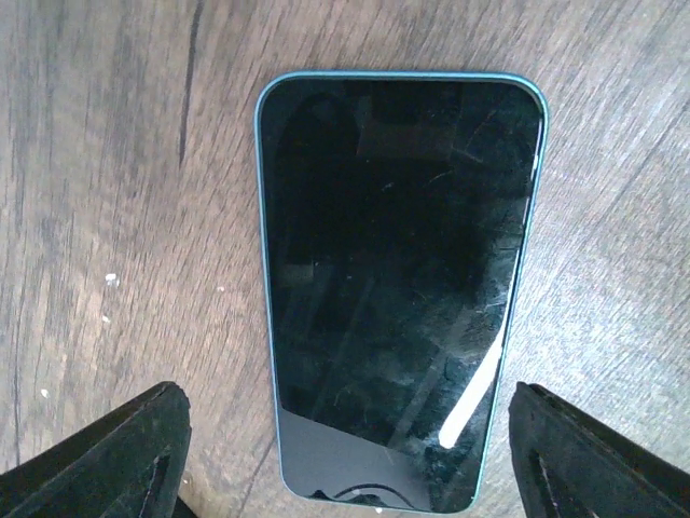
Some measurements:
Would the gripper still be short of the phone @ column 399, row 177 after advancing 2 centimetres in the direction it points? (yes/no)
Yes

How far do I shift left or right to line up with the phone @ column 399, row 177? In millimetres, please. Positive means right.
+13

